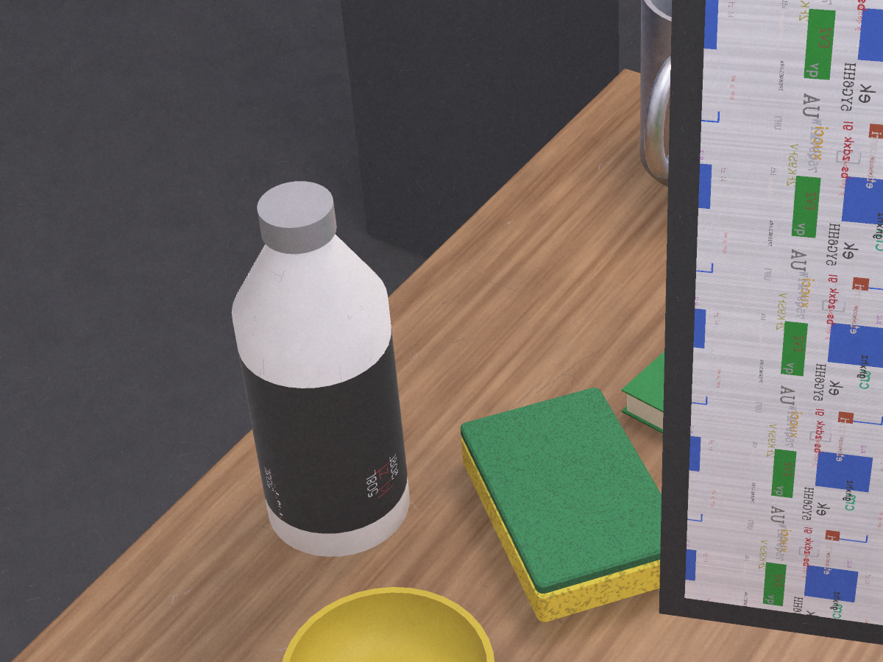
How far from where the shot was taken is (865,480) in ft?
1.943

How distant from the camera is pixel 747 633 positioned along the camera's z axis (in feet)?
2.512

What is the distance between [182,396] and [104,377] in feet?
0.337

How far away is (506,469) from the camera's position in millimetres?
810

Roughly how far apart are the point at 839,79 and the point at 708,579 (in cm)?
21.1

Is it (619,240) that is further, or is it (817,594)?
(619,240)

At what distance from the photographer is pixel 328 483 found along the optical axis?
2.564 ft

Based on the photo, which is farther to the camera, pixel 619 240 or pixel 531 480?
pixel 619 240

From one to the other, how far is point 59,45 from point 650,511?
2.067 meters

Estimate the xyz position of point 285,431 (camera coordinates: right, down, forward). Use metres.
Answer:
(-0.064, 0.042, 0.765)

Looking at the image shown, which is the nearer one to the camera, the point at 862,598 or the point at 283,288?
the point at 862,598

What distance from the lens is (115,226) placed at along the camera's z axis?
2.354m

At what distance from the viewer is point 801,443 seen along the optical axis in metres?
0.588

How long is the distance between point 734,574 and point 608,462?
0.178 m

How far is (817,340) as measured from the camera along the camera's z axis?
0.558 m

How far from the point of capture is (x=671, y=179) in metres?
0.532

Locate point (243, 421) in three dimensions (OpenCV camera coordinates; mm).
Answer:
(-222, 102, 2068)

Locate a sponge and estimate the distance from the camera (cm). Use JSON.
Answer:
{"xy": [567, 502], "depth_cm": 79.4}
